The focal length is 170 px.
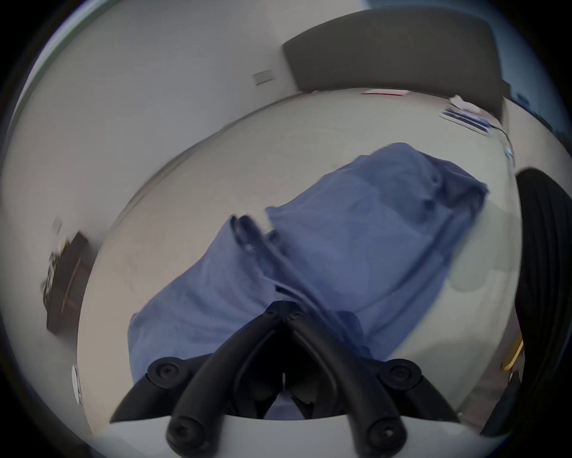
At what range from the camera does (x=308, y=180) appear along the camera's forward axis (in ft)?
0.783

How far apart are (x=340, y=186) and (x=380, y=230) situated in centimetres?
7.4

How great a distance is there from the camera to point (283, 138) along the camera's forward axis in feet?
1.317

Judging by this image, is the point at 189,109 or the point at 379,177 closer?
the point at 379,177

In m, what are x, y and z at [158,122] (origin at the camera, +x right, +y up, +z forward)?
(-0.898, 0.751, 0.802)

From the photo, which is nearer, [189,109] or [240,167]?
[240,167]

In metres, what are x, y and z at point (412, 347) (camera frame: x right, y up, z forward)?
(0.089, -0.083, 0.078)

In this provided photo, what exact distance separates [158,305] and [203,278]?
0.295 ft

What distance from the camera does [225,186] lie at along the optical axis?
0.328 meters

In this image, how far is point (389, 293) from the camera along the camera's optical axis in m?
0.106

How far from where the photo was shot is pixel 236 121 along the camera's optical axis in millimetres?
1023

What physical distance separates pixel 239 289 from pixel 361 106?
2.039 ft

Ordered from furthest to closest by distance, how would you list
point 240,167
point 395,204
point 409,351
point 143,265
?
point 240,167
point 143,265
point 395,204
point 409,351

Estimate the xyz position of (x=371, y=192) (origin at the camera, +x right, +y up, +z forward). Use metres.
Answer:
(0.091, 0.040, 0.164)

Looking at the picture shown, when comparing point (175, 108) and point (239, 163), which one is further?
point (175, 108)

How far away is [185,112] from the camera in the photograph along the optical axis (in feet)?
2.880

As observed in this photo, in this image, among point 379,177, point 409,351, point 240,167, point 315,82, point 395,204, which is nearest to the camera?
point 409,351

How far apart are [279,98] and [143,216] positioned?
1359 millimetres

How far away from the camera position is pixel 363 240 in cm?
13.7

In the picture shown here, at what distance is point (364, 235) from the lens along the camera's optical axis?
0.140 m

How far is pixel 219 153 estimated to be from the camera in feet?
1.786

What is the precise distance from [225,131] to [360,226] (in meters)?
1.061

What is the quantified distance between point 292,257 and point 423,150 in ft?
0.904
